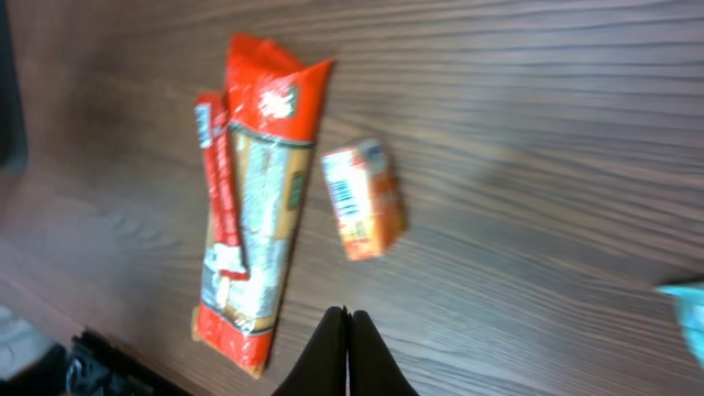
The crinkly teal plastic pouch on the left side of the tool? no
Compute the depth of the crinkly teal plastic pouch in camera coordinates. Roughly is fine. 206 mm
